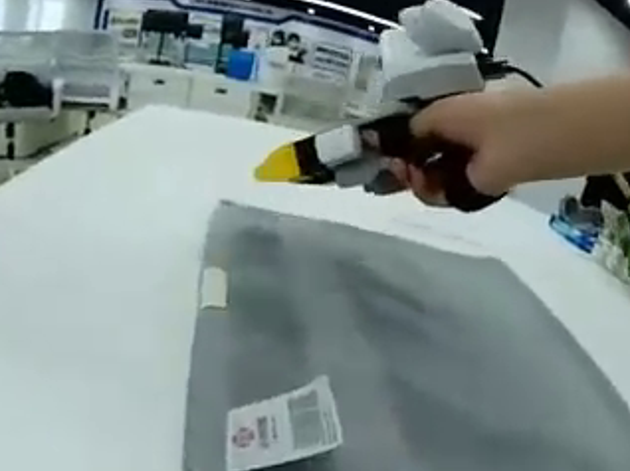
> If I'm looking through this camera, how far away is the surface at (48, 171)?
The distance from the camera to the surface at (48, 171) is 15.6 inches.
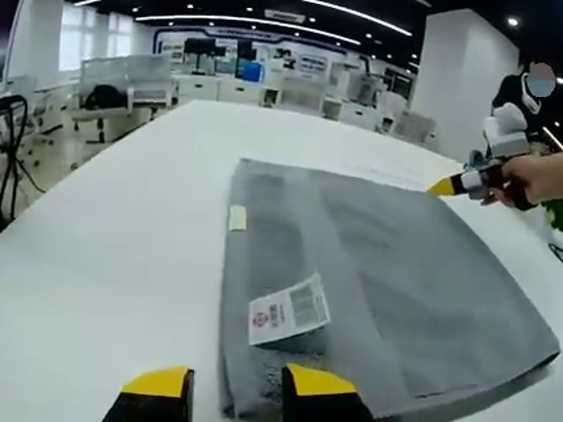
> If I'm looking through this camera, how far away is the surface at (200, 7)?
The distance from the camera to the surface at (200, 7) is 186.2 inches.
